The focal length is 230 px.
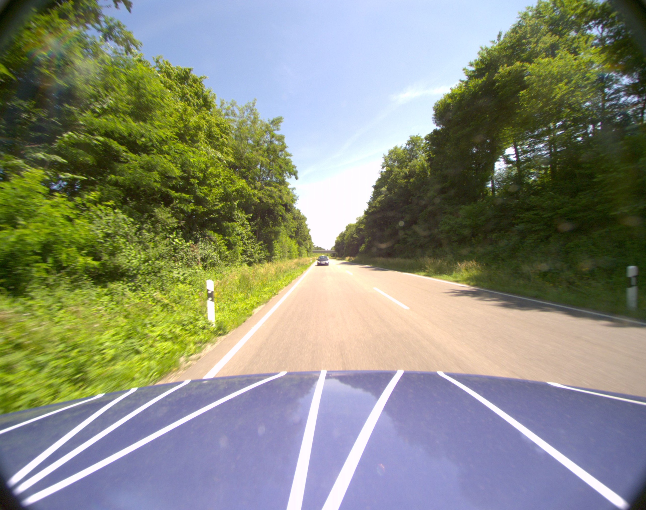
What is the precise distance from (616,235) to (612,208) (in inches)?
45.9

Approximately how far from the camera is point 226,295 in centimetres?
866

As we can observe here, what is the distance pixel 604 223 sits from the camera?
10098 mm

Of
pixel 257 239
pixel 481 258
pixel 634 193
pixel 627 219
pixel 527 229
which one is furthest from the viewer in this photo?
pixel 257 239

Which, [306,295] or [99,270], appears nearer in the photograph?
[99,270]

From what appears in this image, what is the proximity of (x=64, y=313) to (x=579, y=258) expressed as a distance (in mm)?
17298

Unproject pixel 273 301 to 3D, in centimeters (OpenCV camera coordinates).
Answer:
(-202, 172, 895)

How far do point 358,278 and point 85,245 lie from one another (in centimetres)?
1293

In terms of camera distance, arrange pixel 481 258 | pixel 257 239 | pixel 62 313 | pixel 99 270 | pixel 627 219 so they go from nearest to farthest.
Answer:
pixel 62 313, pixel 99 270, pixel 627 219, pixel 481 258, pixel 257 239

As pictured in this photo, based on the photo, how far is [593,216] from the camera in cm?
990

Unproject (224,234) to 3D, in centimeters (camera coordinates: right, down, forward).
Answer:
(-650, -150, 1481)

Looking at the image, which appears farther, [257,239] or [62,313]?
[257,239]

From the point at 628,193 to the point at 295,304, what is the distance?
14.2 m

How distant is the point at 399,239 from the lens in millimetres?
34533

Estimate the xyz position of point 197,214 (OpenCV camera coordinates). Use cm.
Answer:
(-610, -208, 1087)

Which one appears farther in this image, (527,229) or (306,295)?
(527,229)

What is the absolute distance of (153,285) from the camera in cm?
765

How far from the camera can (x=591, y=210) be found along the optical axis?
10747 mm

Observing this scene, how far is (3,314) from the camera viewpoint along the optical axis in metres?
3.78

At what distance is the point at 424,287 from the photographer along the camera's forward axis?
10418 mm

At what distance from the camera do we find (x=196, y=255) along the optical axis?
35.9 feet

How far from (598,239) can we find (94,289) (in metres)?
17.9

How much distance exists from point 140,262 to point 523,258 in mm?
17513
